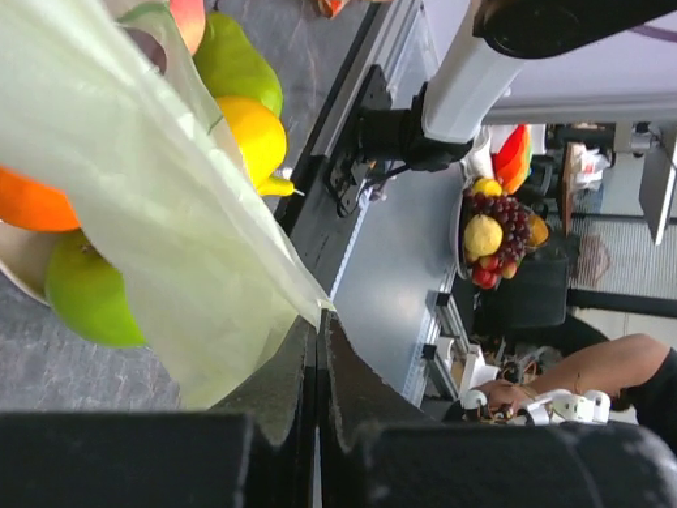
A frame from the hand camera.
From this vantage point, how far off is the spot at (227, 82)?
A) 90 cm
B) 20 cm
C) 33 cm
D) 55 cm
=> C
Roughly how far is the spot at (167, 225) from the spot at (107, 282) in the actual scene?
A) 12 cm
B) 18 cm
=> A
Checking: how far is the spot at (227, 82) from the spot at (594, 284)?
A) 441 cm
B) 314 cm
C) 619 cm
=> A
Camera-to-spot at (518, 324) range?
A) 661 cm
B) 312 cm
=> B
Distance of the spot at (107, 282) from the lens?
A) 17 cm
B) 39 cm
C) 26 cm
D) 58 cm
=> C
